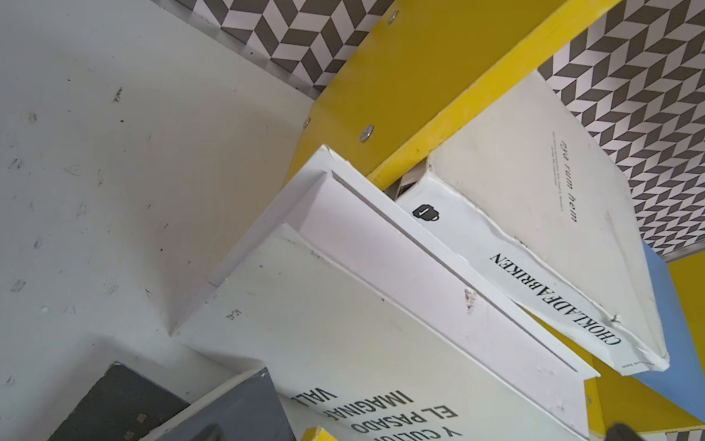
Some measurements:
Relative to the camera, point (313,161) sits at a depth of 18cm.
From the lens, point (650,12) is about 35cm away.
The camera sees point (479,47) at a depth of 15cm.
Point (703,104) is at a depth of 43cm.
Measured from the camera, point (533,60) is 13cm away.
